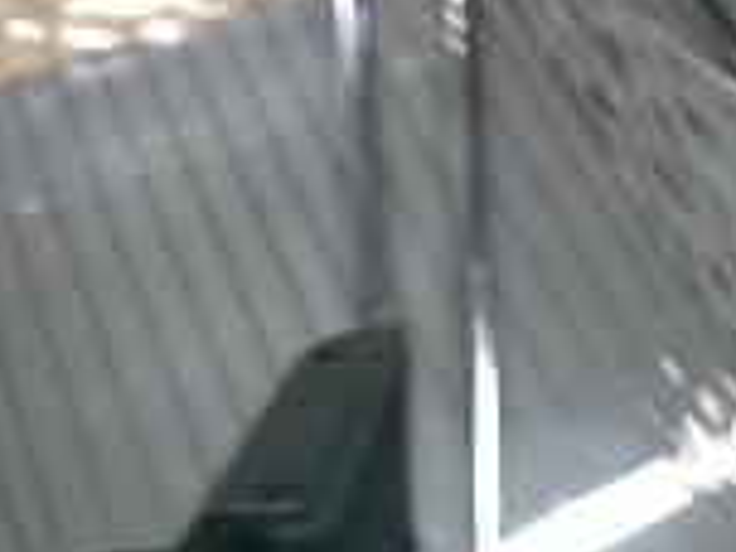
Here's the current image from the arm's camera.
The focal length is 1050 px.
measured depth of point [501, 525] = 0.205 metres
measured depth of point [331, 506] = 0.073 metres
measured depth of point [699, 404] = 0.212 metres
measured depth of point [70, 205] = 0.252 metres
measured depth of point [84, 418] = 0.226 metres
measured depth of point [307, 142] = 0.254 metres
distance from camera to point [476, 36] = 0.264 metres
